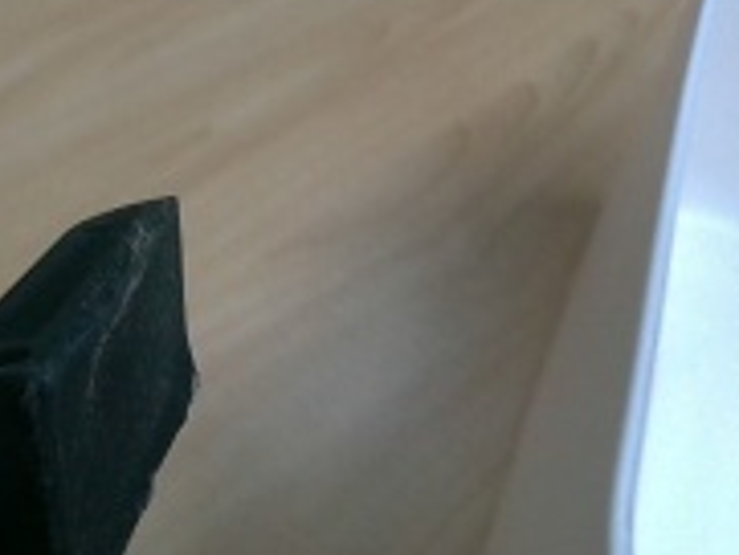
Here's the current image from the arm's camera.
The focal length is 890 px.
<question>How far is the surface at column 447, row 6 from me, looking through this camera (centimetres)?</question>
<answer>About 38 centimetres.</answer>
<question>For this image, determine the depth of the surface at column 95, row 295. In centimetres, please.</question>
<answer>About 8 centimetres.</answer>
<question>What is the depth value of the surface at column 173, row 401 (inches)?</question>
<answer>About 4 inches.</answer>
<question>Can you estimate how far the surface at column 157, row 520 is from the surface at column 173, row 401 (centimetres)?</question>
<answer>About 14 centimetres.</answer>
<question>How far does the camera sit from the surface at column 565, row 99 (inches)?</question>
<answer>About 14 inches.</answer>
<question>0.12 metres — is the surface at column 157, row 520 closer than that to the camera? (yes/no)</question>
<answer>No.</answer>
